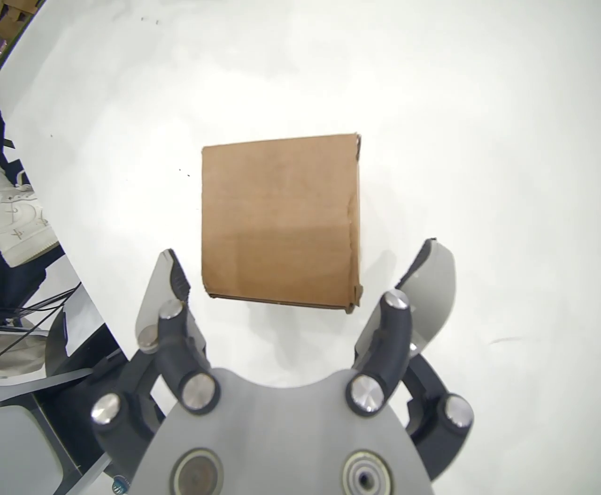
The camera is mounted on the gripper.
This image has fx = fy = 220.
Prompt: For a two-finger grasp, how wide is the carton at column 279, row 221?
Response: 8.0 centimetres.

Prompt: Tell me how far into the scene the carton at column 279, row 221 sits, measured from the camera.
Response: 10.8 centimetres.

